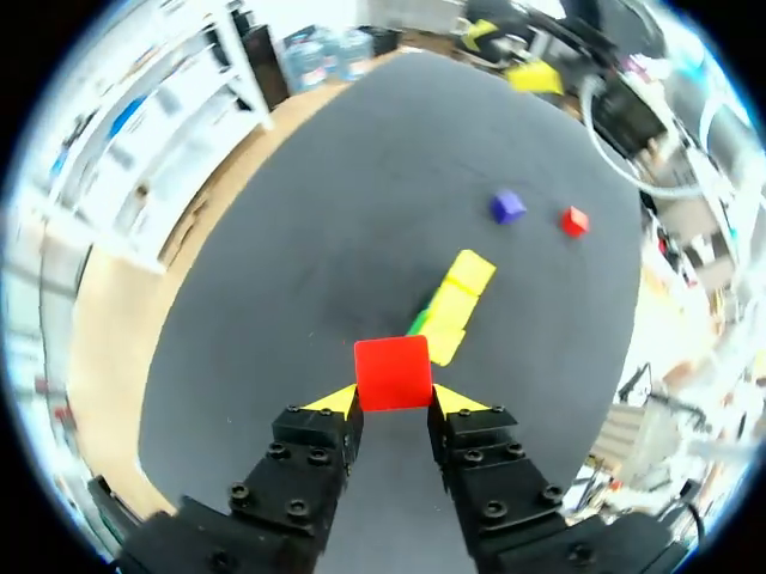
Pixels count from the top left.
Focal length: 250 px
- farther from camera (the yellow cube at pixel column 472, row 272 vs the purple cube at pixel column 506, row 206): the purple cube
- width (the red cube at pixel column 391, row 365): 0.03 metres
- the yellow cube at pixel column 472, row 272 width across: 0.03 metres
